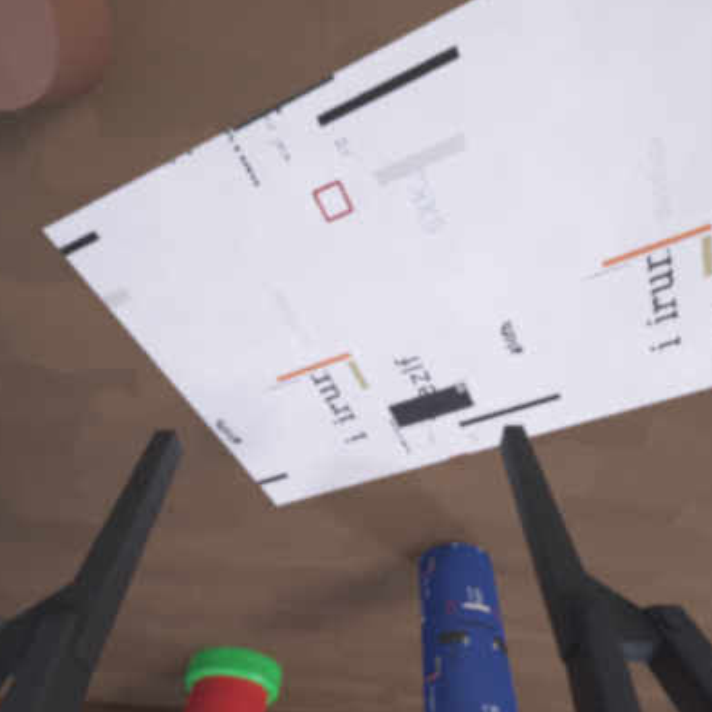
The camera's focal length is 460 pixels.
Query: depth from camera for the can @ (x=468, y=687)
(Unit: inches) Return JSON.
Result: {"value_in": 9.9}
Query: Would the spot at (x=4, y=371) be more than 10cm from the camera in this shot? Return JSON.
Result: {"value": true}
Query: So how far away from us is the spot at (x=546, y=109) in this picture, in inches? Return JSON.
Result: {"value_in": 6.9}
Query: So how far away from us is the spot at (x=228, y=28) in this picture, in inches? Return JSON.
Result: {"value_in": 6.7}
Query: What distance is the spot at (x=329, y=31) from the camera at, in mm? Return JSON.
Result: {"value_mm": 168}
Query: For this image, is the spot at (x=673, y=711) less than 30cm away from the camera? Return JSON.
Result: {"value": false}
